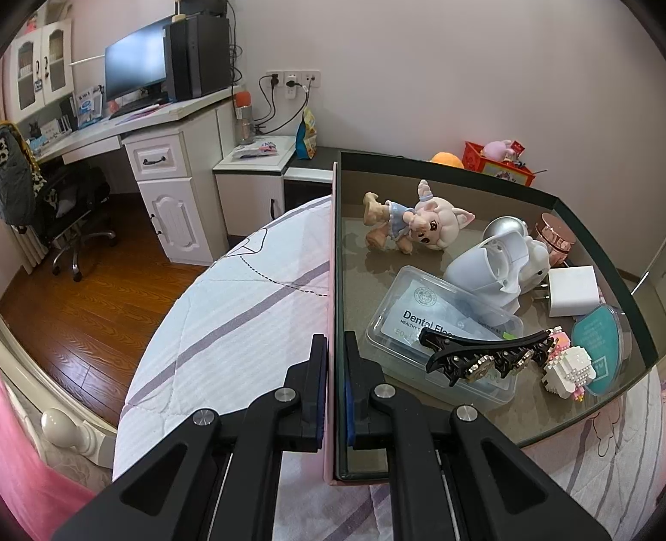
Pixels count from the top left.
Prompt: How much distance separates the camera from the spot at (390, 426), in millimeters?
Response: Approximately 64 mm.

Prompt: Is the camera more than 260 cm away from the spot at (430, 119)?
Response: no

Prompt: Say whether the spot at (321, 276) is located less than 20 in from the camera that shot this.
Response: yes

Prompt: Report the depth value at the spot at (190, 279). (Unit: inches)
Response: The depth is 43.0 in.

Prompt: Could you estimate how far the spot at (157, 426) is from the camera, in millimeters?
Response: Approximately 104 mm.

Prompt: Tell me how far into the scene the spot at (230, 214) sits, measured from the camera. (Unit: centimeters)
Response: Approximately 110.8 cm.

